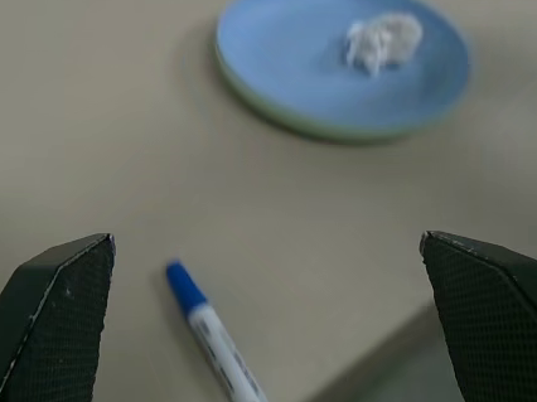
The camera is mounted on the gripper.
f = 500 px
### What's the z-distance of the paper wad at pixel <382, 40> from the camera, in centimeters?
The depth of the paper wad at pixel <382, 40> is 38.4 cm.

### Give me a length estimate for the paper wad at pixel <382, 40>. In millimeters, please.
The actual length of the paper wad at pixel <382, 40> is close to 65 mm.

